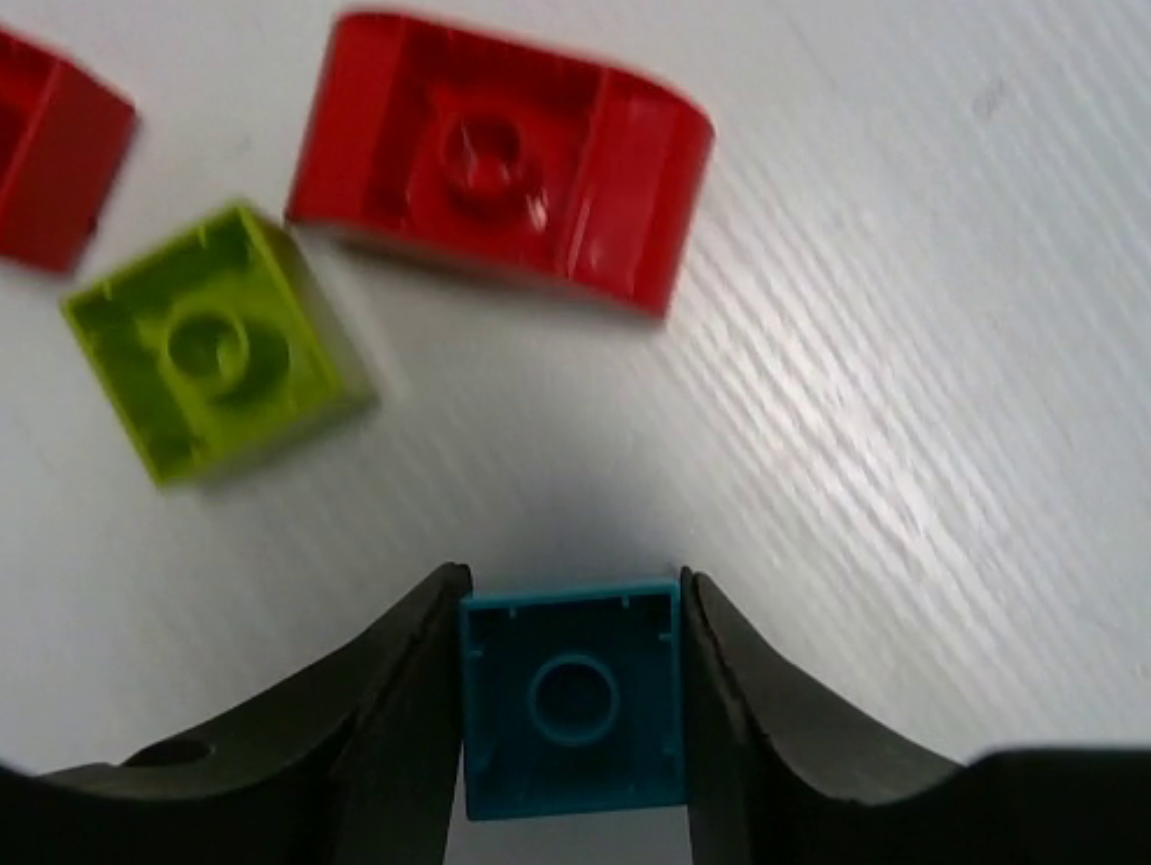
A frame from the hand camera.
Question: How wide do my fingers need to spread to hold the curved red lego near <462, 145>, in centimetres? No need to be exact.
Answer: Looks like 3 cm.

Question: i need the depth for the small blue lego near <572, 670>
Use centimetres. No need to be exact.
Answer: 13 cm from the camera.

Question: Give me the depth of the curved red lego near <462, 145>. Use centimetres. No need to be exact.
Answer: The camera is 13 cm from the curved red lego near <462, 145>.

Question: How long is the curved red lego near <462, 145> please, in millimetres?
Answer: Probably 57 mm.

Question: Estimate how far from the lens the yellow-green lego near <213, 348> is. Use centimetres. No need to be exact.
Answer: 13 cm or so.

